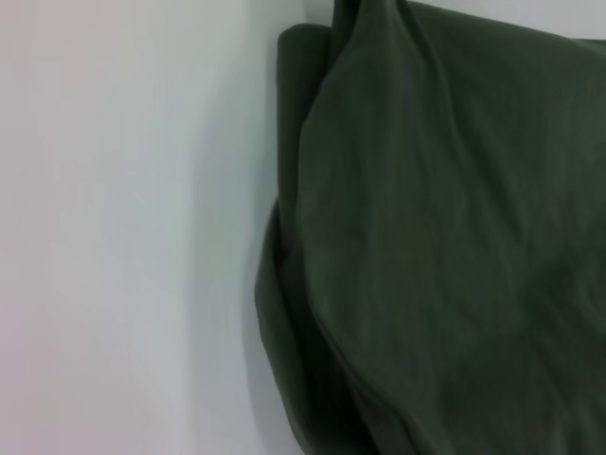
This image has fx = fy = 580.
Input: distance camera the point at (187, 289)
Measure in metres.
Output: 0.212 m
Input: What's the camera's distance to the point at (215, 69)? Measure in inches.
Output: 9.6 in
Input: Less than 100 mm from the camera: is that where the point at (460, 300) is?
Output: no
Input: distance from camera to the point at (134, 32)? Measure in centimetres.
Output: 23.5 cm
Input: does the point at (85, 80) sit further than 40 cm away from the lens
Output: no
